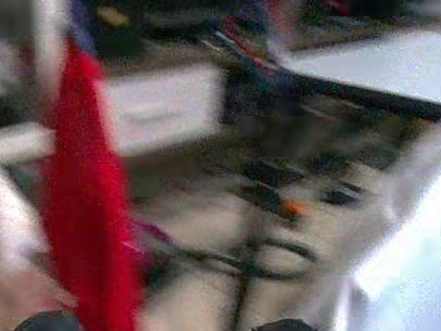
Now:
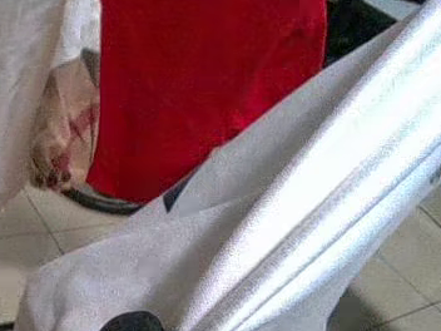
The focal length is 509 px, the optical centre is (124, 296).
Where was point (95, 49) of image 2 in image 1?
[26, 264]
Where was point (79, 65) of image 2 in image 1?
[16, 282]
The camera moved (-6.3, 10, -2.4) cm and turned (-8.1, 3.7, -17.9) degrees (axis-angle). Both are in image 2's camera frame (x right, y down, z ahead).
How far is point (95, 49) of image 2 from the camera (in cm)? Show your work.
Same point in image 1: (26, 264)
Lens distortion: small
Without the rotation = (26, 264) rotated by (8.1, -3.7, 17.9) degrees = (16, 156)
Disparity in y = 156 - 49 = 107 px
Pixels from centre = 156 - 296 = -140 px
Depth = (focal length * move down - pixels from centre * move ahead) / disparity = (509 * 10 - (-140) * (-2.4)) / 107 = (5090 - 336) / 107 = 4754 / 107 = 44.4 cm
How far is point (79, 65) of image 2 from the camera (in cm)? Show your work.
Same point in image 1: (16, 282)
Lens distortion: small
Without the rotation = (16, 282) rotated by (8.1, -3.7, 17.9) degrees = (1, 170)
Disparity in y = 170 - 65 = 105 px
Pixels from centre = 170 - 296 = -126 px
Depth = (focal length * move down - pixels from centre * move ahead) / disparity = (509 * 10 - (-126) * (-2.4)) / 105 = (5090 - 302.4) / 105 = 4787.6 / 105 = 45.6 cm
